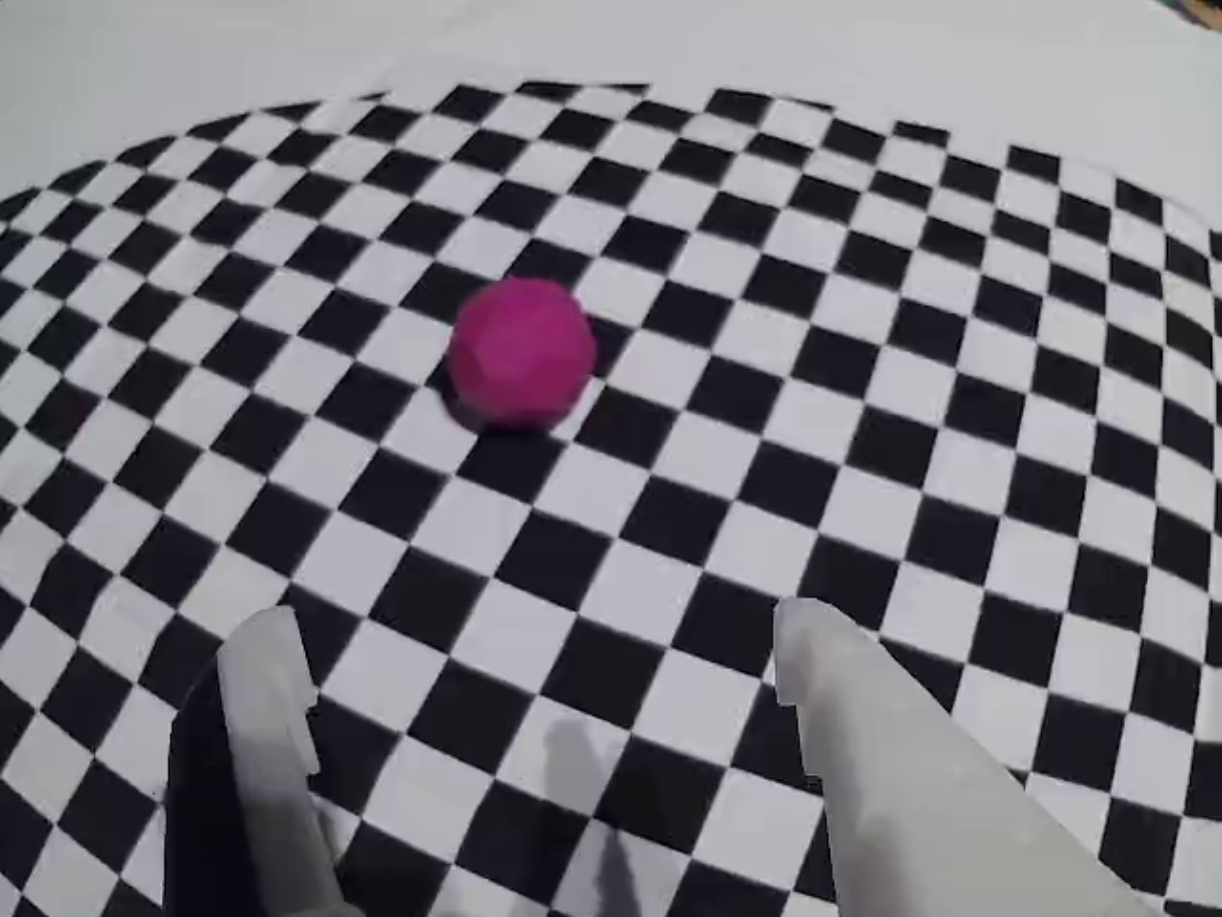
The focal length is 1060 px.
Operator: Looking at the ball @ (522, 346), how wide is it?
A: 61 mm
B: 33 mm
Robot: B: 33 mm
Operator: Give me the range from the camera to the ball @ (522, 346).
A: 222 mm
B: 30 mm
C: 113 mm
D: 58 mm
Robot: A: 222 mm
